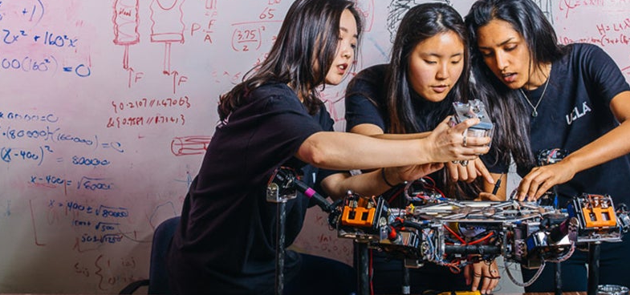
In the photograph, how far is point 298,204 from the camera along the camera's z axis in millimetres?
2501

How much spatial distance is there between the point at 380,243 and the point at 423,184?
724 mm

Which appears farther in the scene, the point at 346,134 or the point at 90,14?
the point at 90,14

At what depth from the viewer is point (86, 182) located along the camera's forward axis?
3832 millimetres

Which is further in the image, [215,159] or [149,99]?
[149,99]

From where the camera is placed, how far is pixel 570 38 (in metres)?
3.56

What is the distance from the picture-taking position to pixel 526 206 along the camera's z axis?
6.37 feet

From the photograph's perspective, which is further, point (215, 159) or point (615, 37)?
point (615, 37)

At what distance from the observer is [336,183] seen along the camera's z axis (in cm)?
269

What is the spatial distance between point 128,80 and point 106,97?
0.43 feet

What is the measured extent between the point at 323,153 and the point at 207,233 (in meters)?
0.44

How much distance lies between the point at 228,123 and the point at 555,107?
1.24 m

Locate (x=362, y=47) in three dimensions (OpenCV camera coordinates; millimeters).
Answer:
(210, -442, 3628)

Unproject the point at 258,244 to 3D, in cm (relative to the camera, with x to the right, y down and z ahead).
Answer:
(-16, 27, 231)

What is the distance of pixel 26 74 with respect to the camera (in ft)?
12.6

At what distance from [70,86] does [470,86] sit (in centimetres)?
194

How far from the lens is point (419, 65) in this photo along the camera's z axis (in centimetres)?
268

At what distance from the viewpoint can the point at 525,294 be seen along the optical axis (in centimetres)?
235

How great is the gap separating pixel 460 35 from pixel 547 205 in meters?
0.67

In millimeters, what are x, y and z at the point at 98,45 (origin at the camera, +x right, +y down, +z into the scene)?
(-980, -464, 3767)

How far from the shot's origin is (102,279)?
3.87 meters
